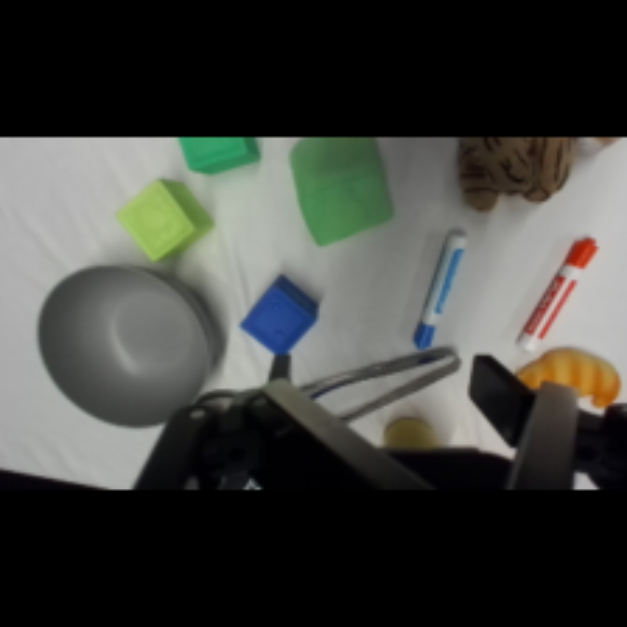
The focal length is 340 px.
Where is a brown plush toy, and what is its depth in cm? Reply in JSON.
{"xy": [516, 169], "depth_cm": 27.5}
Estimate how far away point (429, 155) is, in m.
0.323
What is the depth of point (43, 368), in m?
0.407
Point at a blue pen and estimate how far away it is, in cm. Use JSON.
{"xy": [440, 289], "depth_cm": 34.1}
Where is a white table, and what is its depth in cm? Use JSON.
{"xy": [57, 197], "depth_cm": 35.3}
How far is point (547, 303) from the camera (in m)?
0.340
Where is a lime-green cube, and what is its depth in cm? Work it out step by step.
Pixel: (163, 219)
Opposite edges: (135, 242), (194, 196)
Size in the image = sqrt((194 - 135)^2 + (242 - 196)^2) = 75 px
Actual size: about 7.3 cm
Depth = focal length * actual size / size in the image = 340 * 7.3 / 75 = 33.1 cm
